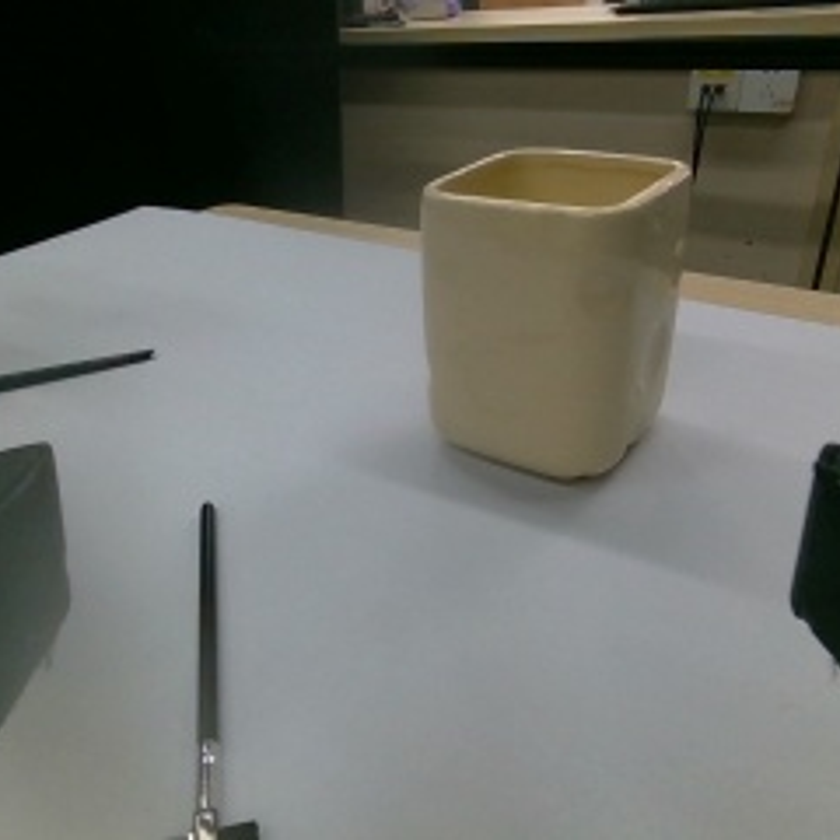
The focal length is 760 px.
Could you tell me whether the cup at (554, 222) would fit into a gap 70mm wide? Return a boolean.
false

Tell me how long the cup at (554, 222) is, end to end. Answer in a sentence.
The estimated length of the cup at (554, 222) is 133mm.

